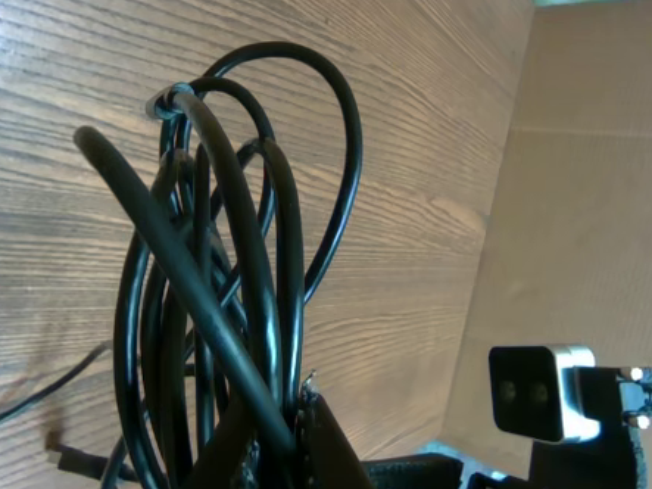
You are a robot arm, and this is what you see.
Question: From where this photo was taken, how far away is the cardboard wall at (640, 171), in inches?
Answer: Roughly 29.7in.

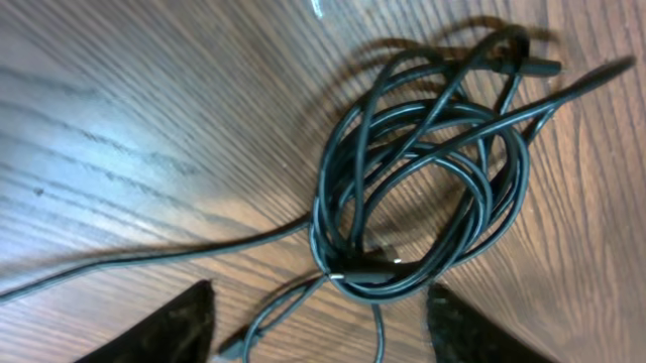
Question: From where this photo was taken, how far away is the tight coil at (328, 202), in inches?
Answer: Roughly 6.0in.

